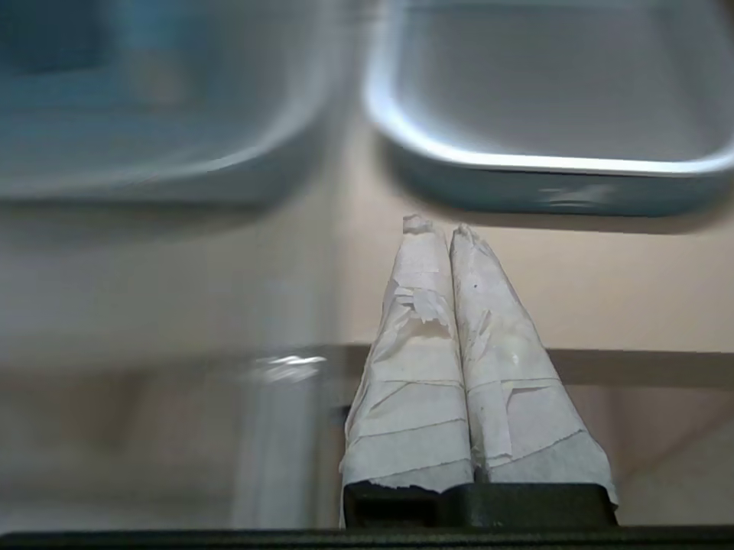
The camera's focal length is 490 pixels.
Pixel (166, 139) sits 445 mm from the camera.
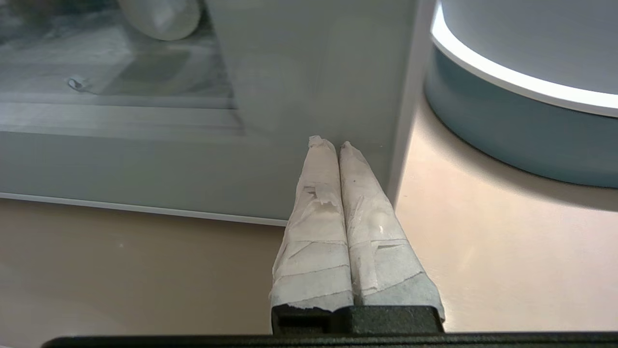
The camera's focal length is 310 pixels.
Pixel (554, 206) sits 175 mm from the camera.
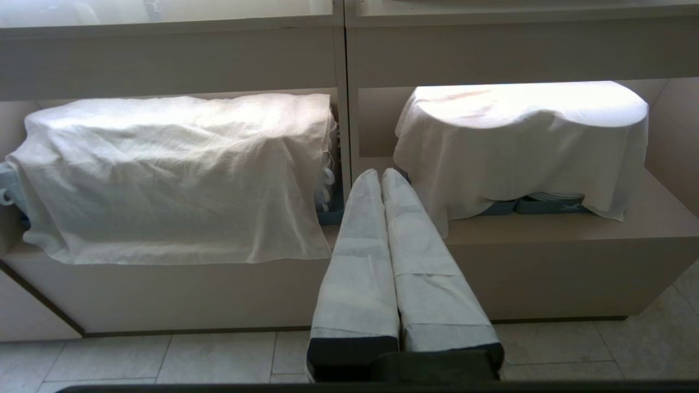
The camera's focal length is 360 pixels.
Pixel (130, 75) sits 526 mm from the camera.
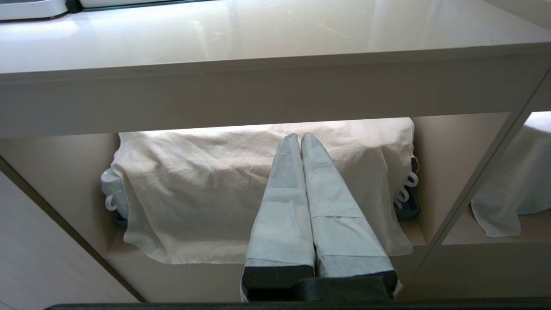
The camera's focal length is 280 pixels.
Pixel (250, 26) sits 427 mm from the camera.
